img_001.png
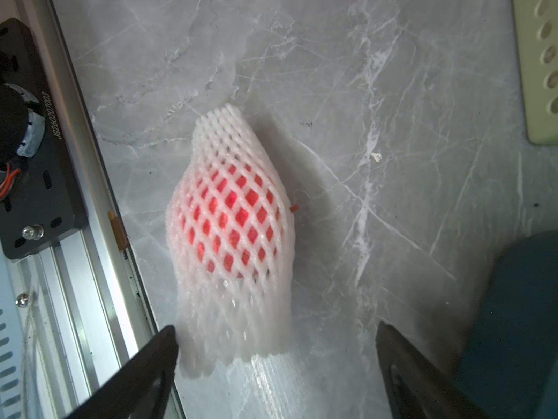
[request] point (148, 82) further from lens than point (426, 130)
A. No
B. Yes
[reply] B
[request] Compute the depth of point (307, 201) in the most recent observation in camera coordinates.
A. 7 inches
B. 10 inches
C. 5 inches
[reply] A
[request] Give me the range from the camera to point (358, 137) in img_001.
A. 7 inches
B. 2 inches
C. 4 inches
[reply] A
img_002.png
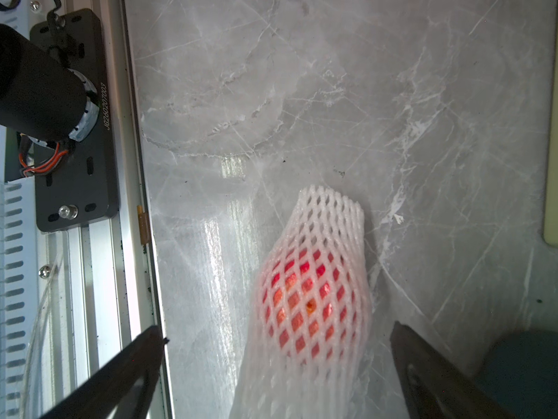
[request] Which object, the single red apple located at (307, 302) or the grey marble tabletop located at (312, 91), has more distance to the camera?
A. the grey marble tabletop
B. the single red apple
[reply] A
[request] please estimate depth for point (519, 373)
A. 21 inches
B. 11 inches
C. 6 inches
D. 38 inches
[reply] C
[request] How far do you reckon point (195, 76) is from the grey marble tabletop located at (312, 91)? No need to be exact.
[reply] 4 inches
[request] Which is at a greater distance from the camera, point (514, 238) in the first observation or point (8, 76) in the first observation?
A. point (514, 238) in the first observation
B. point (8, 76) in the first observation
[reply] B
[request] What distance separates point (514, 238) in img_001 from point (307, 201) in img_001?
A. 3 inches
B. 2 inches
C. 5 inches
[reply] C
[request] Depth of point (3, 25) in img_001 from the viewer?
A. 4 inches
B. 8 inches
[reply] B
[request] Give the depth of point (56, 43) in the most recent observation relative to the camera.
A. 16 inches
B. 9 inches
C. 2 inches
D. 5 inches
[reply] B
